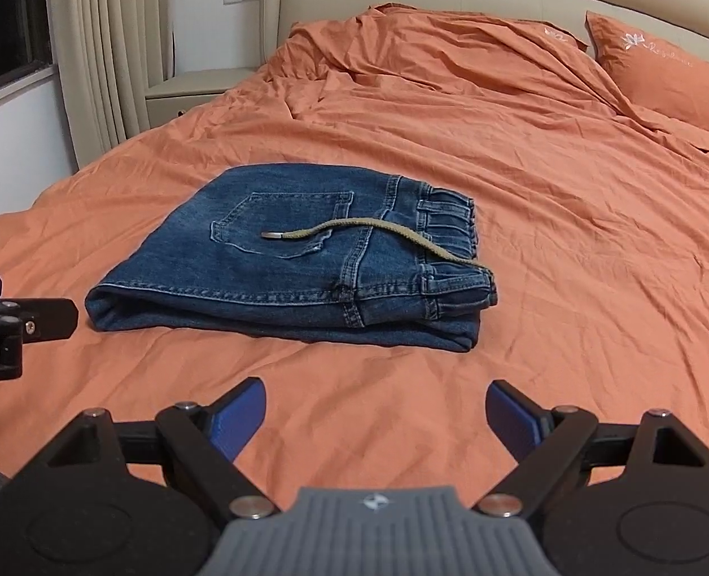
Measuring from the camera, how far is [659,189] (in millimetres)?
562

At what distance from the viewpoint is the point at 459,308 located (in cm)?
30.6

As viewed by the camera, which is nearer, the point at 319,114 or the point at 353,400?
the point at 353,400

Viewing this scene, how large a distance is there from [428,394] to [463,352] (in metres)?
0.05

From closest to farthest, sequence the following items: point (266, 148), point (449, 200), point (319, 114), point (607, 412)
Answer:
point (607, 412)
point (449, 200)
point (266, 148)
point (319, 114)

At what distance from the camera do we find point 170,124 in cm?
70.7

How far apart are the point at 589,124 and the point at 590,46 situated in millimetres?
608

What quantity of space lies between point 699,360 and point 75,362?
52.7 cm

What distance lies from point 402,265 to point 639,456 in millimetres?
264

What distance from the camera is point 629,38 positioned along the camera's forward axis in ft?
3.03

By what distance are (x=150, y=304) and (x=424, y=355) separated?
0.22 meters

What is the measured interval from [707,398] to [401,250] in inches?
11.70

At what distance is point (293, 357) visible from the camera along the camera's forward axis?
295 millimetres

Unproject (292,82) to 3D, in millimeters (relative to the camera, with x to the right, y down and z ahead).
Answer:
(-160, -509, 954)

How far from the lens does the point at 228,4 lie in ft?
4.48

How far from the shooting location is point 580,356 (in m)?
0.30

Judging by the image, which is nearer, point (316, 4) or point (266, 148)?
point (266, 148)

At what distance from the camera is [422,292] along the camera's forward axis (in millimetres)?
305

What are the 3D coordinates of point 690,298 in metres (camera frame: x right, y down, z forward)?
(0.366, 0.012, 0.353)

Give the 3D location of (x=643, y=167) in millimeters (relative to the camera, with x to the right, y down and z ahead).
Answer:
(549, -231, 643)

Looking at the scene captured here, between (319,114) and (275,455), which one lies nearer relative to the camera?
(275,455)

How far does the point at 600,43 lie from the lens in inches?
39.37

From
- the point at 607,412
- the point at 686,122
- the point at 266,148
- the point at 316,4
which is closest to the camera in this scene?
the point at 607,412
